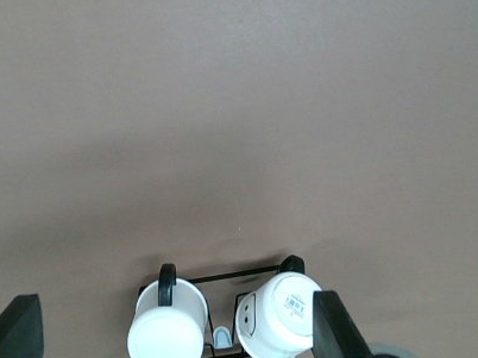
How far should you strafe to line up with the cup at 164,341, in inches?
1.4 to the left

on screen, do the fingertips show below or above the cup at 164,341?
above

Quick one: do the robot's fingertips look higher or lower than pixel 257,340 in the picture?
higher

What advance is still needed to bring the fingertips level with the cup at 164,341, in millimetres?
334

